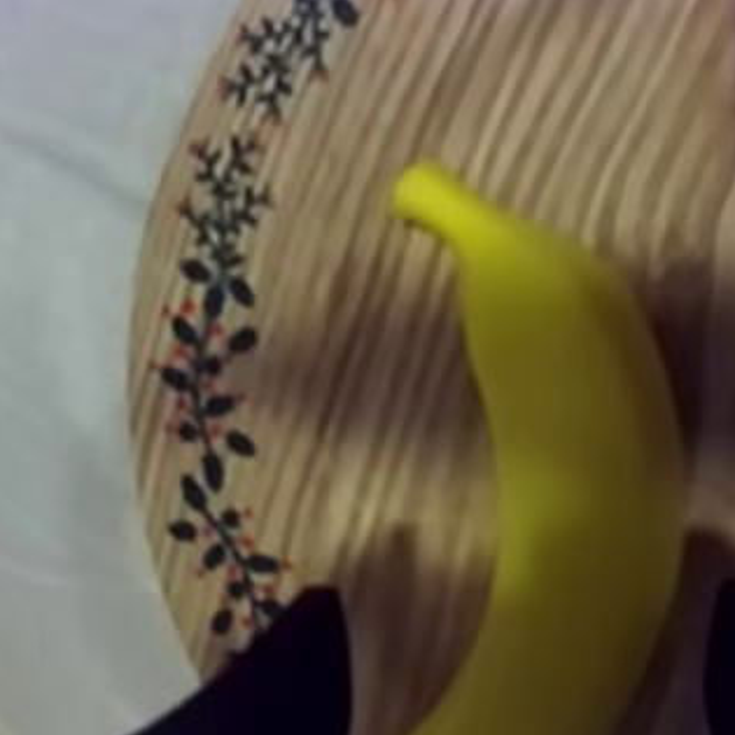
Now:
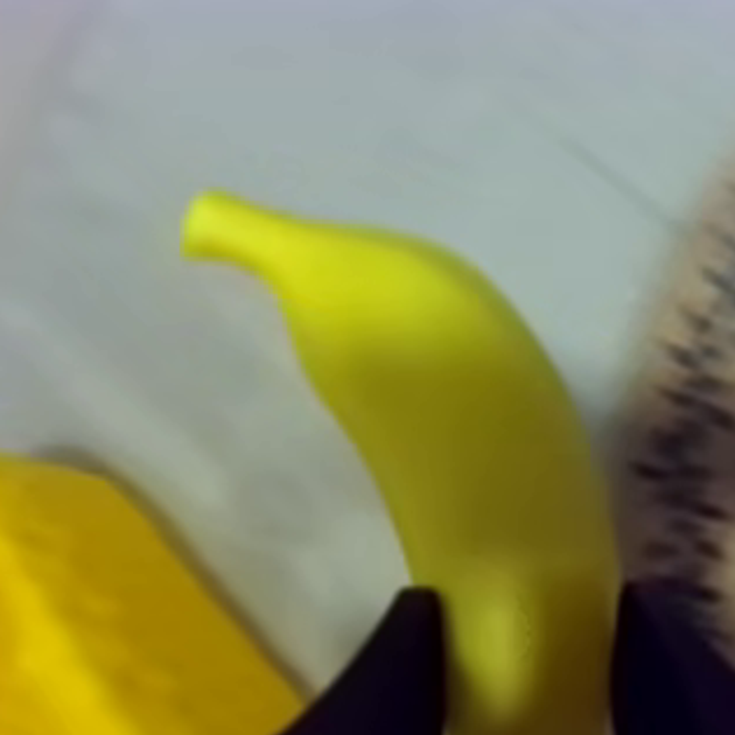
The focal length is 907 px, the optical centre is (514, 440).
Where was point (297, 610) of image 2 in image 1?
out of view
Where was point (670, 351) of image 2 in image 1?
[156, 377]
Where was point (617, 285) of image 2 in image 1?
[104, 308]
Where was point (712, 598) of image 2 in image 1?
hidden
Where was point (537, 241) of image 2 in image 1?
[24, 280]
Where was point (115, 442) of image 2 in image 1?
out of view
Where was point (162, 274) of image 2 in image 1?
out of view
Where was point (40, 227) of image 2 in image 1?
out of view
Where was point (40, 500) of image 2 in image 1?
out of view
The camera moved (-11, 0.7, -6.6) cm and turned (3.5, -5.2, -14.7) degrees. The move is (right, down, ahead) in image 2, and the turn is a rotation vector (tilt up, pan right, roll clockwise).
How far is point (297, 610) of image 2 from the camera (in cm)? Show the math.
In image 1: out of view, so can't triangulate
Depth ≈ 35.1 cm
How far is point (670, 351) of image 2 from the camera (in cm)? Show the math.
In image 1: (156, 377)
Lens distortion: too large to triangulate
Depth ≈ 27.8 cm
